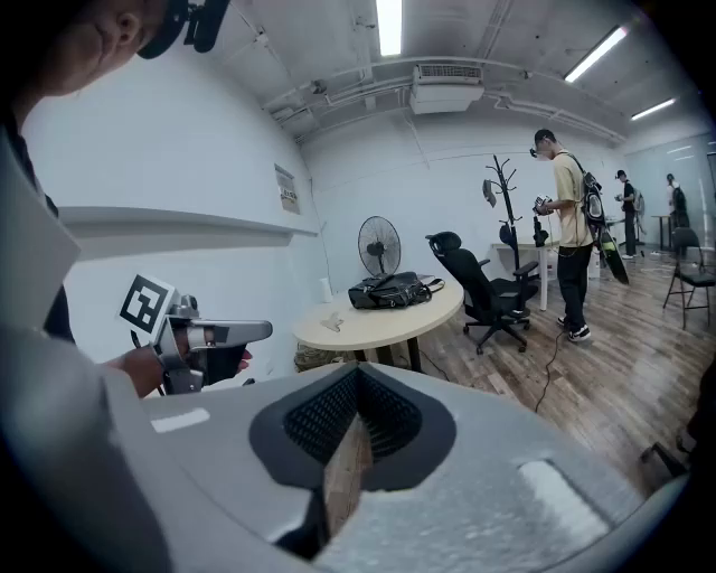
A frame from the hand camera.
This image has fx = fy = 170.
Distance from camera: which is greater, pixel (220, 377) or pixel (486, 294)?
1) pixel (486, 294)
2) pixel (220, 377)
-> 1) pixel (486, 294)
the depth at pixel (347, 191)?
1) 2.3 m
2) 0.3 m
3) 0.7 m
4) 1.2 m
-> 1) 2.3 m
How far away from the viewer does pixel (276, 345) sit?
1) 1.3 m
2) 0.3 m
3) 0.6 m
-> 1) 1.3 m
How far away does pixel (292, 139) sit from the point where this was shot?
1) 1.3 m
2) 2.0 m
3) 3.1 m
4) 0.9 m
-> 2) 2.0 m
